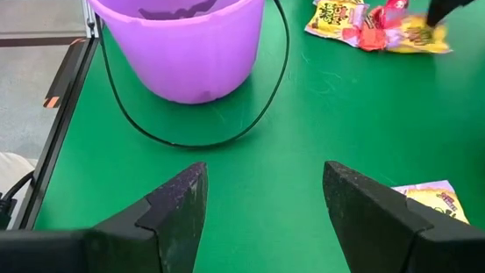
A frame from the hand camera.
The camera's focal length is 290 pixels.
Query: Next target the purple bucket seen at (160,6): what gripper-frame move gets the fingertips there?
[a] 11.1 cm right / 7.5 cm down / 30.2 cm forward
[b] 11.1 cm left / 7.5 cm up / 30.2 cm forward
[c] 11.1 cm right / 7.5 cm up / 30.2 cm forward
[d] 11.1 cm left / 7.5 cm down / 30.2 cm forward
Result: [b]
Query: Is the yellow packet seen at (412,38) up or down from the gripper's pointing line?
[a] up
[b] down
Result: [a]
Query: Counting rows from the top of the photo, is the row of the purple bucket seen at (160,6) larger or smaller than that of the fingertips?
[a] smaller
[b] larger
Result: [a]
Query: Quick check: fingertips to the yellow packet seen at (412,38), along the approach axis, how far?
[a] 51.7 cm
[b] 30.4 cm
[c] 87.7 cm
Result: [b]
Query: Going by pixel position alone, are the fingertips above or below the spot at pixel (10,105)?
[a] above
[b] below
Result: [b]
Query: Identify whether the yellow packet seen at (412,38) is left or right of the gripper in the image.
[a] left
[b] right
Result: [b]
